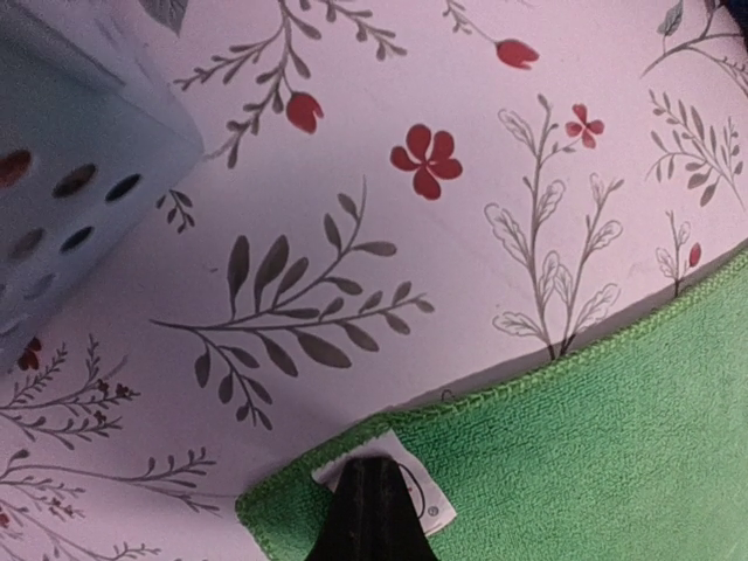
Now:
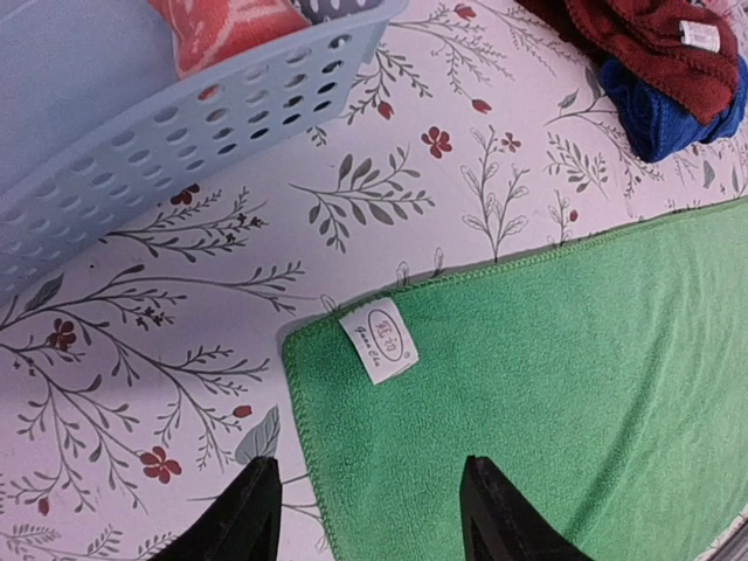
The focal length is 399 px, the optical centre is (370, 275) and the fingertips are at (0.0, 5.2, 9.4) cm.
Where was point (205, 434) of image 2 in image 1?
out of view
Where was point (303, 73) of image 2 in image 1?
out of view
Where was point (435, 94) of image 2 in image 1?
[412, 46]
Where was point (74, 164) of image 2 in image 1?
out of view
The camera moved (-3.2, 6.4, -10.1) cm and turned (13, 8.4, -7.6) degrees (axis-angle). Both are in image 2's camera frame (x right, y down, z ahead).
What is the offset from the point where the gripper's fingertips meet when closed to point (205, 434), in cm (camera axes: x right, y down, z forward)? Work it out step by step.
Match in image 1: out of view, so can't triangulate
Estimated depth ≈ 15.6 cm
Right of the camera ≈ -7.3 cm
Down from the camera ≈ 7.0 cm
Offset = (right, down, depth) − fingertips = (-7.3, 7.0, 15.6) − (0.0, 5.2, 9.4) = (-7.3, 1.8, 6.2) cm
Between the fingers? no
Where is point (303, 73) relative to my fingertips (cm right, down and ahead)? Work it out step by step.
Match in image 1: out of view, so can't triangulate
Estimated depth ≈ 12.3 cm
Right of the camera ≈ -2.3 cm
Down from the camera ≈ -6.9 cm
Offset = (right, down, depth) − fingertips = (-2.3, -6.9, 12.3) − (0.0, 5.2, 9.4) = (-2.3, -12.1, 2.9) cm
Between the fingers? no
